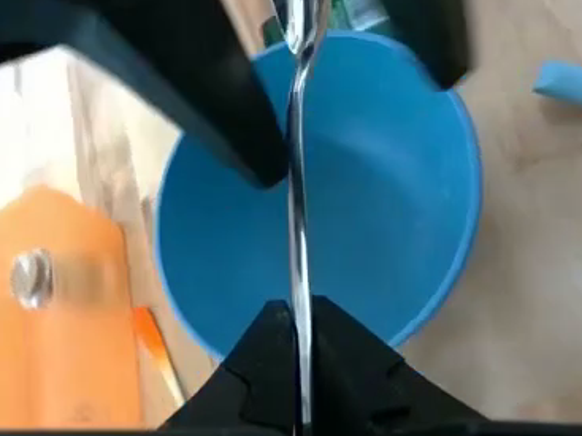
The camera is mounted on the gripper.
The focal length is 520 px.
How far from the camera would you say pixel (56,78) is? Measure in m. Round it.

0.45 m.

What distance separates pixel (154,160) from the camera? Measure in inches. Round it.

14 in.

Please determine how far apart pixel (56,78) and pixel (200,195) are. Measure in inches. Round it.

11 in.

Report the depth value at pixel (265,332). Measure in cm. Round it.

9 cm.

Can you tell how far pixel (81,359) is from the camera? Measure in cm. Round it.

35 cm.

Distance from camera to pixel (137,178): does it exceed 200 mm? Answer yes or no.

Yes.

